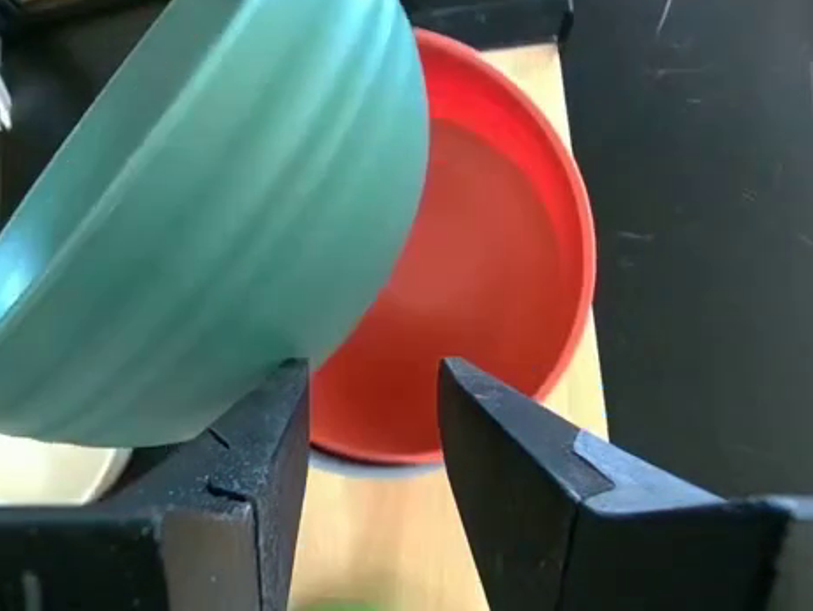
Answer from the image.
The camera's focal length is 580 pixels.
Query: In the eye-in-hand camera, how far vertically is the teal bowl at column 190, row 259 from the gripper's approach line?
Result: 2.8 centimeters up
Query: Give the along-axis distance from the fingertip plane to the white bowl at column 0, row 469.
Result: 26.3 centimeters
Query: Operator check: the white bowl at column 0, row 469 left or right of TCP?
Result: Left
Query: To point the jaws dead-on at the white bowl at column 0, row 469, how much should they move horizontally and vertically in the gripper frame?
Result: 26.1 centimeters left, then 21.9 centimeters down
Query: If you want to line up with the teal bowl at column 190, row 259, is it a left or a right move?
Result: Left
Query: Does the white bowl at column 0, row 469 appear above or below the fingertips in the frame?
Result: Below
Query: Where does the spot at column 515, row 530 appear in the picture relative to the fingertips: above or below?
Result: Below
